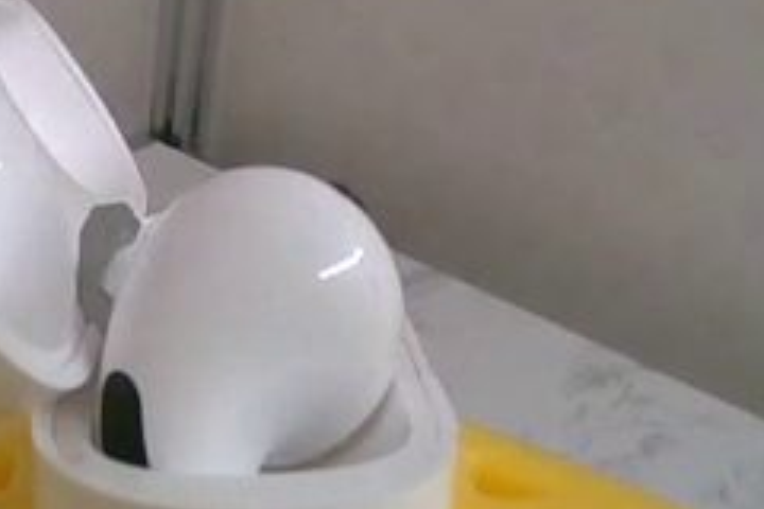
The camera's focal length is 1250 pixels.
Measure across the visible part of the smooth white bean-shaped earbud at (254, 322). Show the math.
Real size ≈ 1.6 cm
Edges: (109, 322), (405, 322)
Size in the image = 405 − 109 = 296 px
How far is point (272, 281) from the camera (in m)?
0.062
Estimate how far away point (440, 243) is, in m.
0.853
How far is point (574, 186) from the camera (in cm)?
78.0
